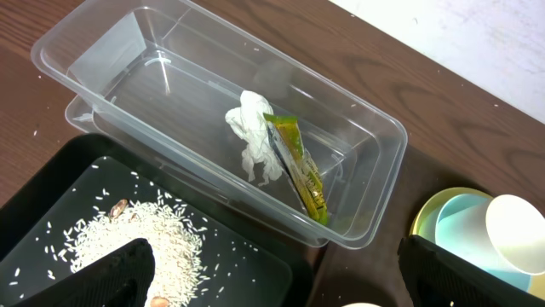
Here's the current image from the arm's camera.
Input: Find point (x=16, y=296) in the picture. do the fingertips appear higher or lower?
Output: higher
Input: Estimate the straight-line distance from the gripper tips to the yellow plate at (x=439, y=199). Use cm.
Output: 32.3cm
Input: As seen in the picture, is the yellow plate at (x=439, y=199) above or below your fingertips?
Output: above
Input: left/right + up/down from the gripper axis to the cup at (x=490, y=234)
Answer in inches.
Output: 8.0in right, 4.3in down
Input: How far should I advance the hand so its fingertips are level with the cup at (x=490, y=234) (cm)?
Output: 12.8cm
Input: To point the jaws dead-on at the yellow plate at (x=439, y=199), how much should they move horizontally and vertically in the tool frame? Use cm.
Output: 20.6cm right, 12.8cm down
